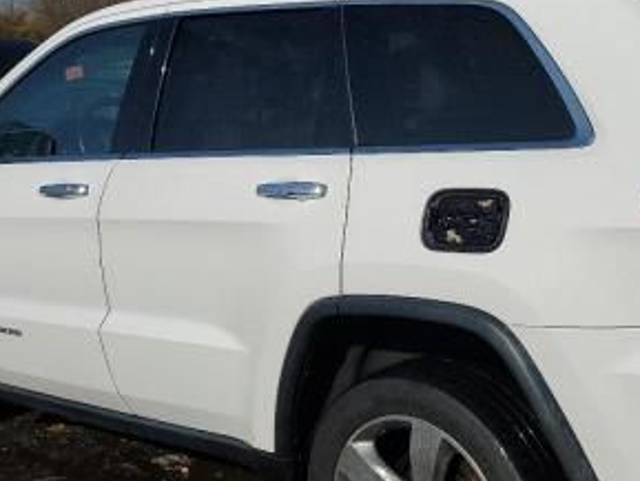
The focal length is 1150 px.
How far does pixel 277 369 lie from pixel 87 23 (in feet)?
5.21

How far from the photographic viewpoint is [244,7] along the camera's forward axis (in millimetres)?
3554

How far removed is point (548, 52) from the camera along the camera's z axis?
2.75m

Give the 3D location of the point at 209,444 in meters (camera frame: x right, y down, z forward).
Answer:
(-0.34, 0.62, 3.53)

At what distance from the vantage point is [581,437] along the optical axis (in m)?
2.60

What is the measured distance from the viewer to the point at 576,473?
262 cm

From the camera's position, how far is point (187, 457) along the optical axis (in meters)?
4.74

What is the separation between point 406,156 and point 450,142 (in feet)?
0.40

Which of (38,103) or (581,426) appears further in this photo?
(38,103)

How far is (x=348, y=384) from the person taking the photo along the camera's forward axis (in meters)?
3.16

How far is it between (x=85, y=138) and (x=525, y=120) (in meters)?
1.78

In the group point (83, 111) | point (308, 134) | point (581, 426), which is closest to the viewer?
point (581, 426)

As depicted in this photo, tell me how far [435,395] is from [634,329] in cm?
58

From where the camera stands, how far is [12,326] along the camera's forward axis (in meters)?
4.15

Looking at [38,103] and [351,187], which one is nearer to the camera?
[351,187]

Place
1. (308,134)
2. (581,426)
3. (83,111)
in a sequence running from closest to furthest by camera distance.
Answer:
(581,426)
(308,134)
(83,111)

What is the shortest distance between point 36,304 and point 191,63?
1.04m

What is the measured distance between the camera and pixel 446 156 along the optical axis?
2837 mm

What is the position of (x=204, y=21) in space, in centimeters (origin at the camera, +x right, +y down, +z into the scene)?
(-36, -69, 368)

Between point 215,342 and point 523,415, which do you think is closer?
point 523,415

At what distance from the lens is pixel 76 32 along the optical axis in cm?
410

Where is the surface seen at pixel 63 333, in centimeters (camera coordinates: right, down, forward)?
(-86, 31, 393)

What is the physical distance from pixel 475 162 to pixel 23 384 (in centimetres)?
219
